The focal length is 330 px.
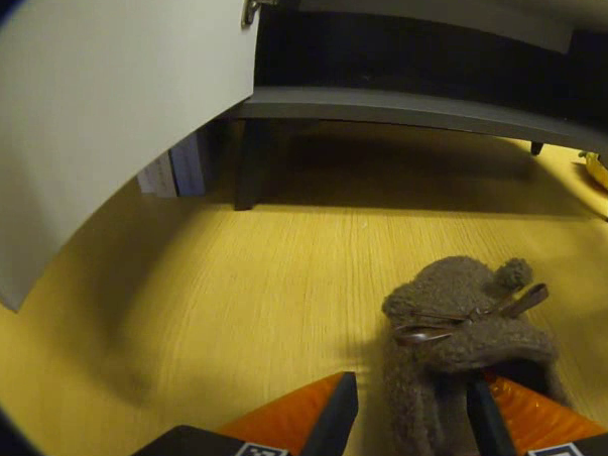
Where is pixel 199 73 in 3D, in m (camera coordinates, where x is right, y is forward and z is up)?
(-0.070, 0.163, 0.098)

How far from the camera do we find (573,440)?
52 millimetres

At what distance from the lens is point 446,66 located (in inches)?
16.74

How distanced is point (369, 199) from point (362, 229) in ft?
0.21

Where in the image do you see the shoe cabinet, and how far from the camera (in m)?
(465,111), 0.244 m

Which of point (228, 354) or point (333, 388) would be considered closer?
point (333, 388)

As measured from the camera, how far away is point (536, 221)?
0.980 feet

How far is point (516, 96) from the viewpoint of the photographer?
36.6 cm

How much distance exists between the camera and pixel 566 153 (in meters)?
0.50

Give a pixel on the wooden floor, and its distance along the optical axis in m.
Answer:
[204, 301], 0.239 m

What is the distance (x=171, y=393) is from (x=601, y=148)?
0.44 m

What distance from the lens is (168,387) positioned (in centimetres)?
17.5

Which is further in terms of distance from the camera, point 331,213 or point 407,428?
point 331,213

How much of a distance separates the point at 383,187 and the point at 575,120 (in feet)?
0.91

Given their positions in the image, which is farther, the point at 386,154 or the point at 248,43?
the point at 386,154

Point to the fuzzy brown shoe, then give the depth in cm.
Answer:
[456,341], 11.6 cm

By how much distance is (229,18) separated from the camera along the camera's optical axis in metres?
0.17

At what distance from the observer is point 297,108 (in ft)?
0.81

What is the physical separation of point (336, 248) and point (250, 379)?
0.15m

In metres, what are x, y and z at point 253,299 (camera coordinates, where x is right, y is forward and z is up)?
(-0.041, 0.239, -0.060)
